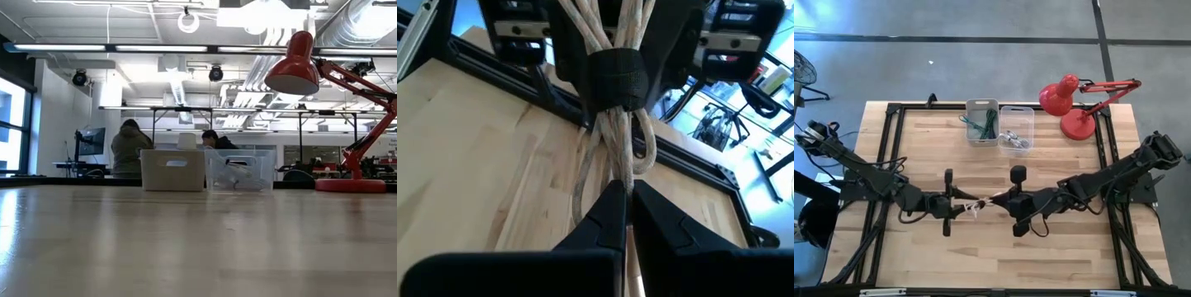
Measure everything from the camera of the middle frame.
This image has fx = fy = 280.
Teleop here, how wide is the black strap near (612,74) so I can set the jaws?
(A) 0.022 m
(B) 0.055 m
(C) 0.035 m
A
distance from camera to the black strap near (612,74)?
(A) 0.190 m
(B) 0.099 m
B
